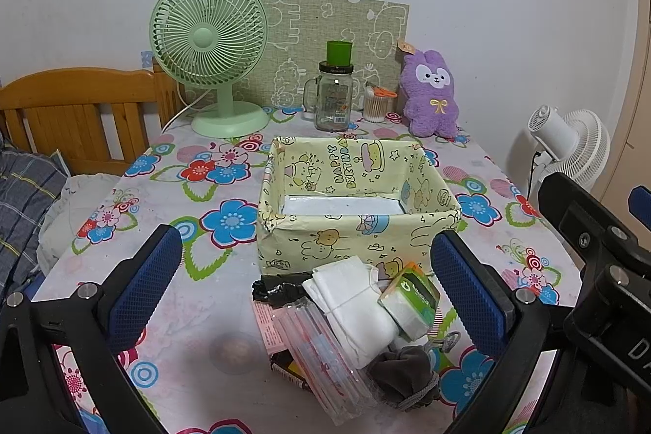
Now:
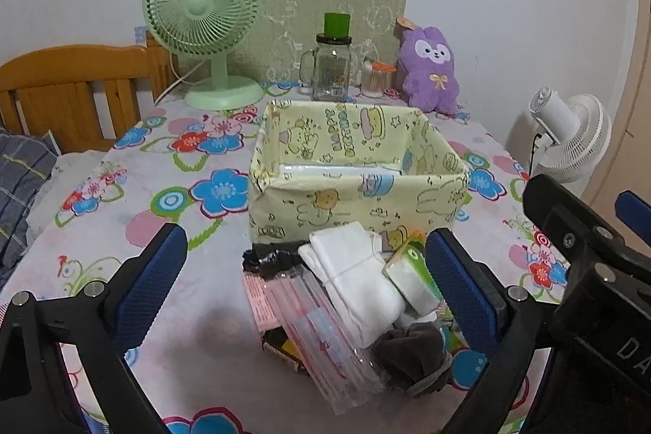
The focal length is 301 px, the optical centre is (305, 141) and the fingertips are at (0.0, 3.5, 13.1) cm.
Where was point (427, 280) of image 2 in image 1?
[418, 309]
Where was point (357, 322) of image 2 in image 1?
[355, 347]
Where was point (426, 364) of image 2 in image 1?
[415, 383]
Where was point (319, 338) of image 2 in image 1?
[321, 361]
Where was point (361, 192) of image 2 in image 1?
[359, 231]
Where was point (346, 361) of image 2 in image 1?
[344, 380]
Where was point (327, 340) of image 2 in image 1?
[328, 362]
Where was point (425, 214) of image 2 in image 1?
[419, 247]
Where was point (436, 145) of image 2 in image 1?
[431, 180]
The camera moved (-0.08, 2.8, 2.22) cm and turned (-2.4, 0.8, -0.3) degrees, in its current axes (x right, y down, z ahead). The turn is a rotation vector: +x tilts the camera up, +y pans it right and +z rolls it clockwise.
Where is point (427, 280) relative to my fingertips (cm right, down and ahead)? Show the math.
Same point in image 1: (418, 309)
Lens distortion: too large to triangulate
Estimated depth ≈ 19.4 cm
Right of the camera ≈ 9.1 cm
Down from the camera ≈ 10.4 cm
From the fingertips = (right, down, depth) - fingertips = (9.1, 10.4, 19.4) - (0.0, 3.5, 13.1) = (9.1, 6.9, 6.3) cm
If I closed now, would that point be between the fingertips? no
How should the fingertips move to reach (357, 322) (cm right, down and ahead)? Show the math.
Same point in image 1: (355, 347)
Lens distortion: too large to triangulate
Estimated depth ≈ 16.9 cm
Right of the camera ≈ 3.5 cm
Down from the camera ≈ 11.9 cm
From the fingertips = (right, down, depth) - fingertips = (3.5, 11.9, 16.9) - (0.0, 3.5, 13.1) = (3.5, 8.4, 3.8) cm
If I closed now, would that point be between the fingertips? no
